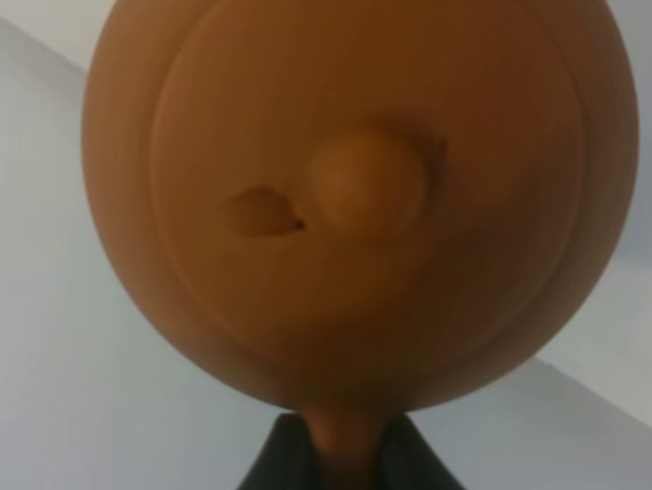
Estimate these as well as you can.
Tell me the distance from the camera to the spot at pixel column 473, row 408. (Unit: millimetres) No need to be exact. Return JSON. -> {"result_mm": 315}
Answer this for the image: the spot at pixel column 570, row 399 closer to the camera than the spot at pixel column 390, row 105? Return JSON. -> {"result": false}
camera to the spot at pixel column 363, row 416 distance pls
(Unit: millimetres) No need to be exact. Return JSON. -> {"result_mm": 95}
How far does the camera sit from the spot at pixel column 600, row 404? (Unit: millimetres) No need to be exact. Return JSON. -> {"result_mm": 314}
